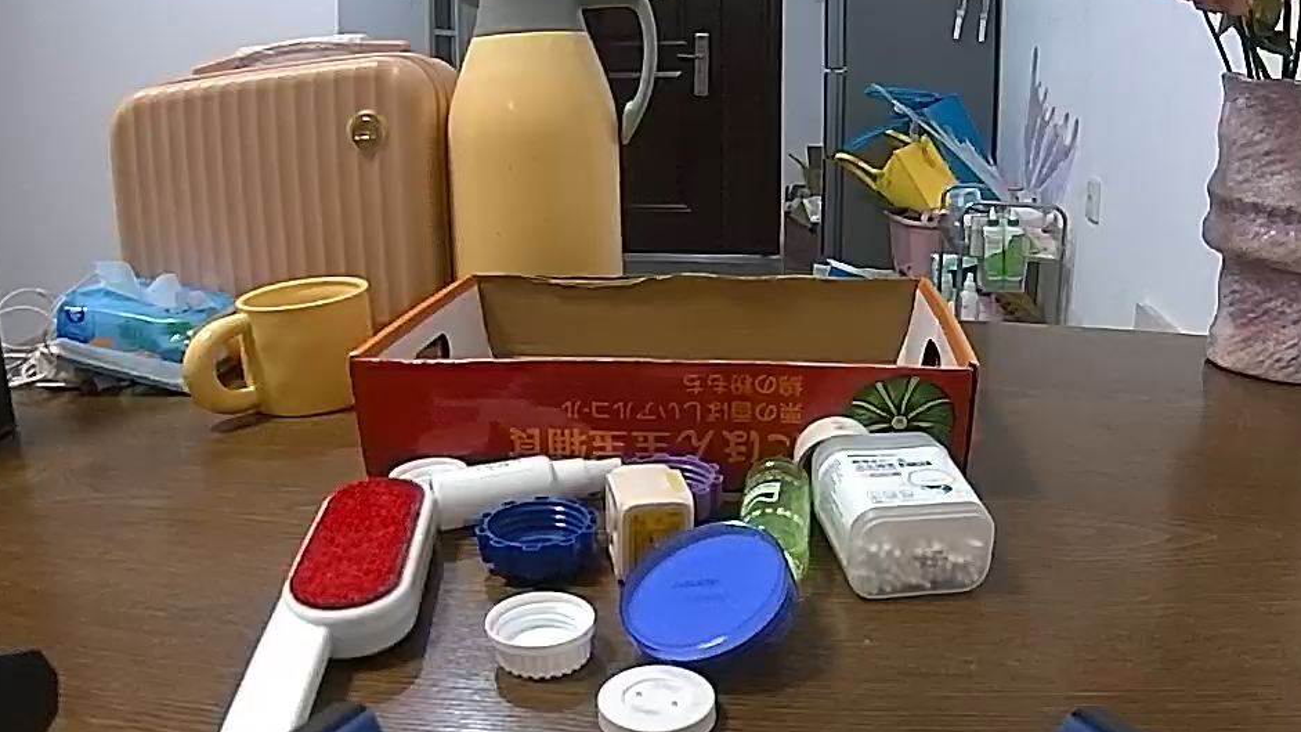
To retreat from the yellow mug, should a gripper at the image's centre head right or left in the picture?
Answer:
right
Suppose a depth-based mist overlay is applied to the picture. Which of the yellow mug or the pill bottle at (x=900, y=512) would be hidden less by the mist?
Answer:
the pill bottle
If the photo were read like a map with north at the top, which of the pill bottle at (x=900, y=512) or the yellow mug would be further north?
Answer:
the yellow mug
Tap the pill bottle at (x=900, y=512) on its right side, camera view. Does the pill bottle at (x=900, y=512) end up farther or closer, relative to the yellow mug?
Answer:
closer
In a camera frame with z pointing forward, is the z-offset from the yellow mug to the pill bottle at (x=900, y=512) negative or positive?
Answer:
negative
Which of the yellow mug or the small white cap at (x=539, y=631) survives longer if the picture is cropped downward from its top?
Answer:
the small white cap
